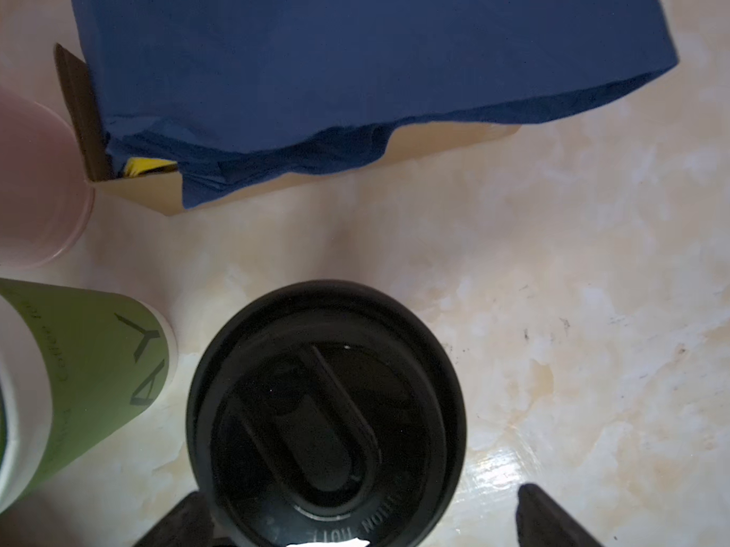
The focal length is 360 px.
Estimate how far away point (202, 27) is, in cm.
13.2
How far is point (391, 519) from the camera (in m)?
0.105
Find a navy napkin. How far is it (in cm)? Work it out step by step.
Position in the image: (363, 72)
Opposite edges: (97, 104), (606, 104)
Size in the image = 606 - 97 = 509 px
True size ~ 18.7 cm
Depth = focal length * true size / size in the image = 360 * 18.7 / 509 = 13.2 cm
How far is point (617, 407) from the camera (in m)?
0.203
